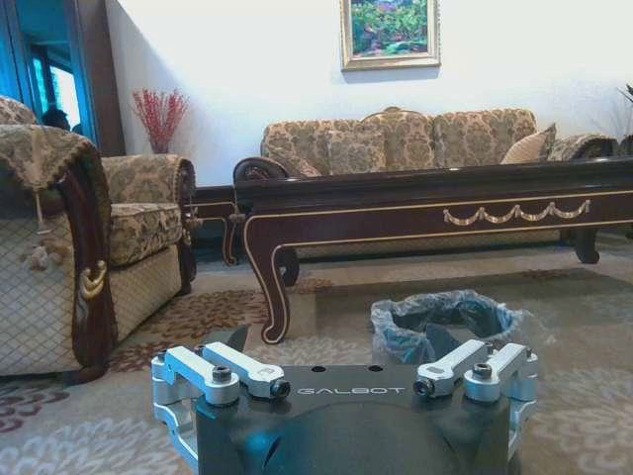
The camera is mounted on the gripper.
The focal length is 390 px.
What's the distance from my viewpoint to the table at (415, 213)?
1.19 metres

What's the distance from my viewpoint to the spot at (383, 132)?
2.90 metres

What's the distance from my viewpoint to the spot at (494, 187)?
1.18 metres

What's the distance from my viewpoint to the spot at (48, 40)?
2.69 metres

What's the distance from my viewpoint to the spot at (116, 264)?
1.20 metres

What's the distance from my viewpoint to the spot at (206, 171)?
3.21 metres

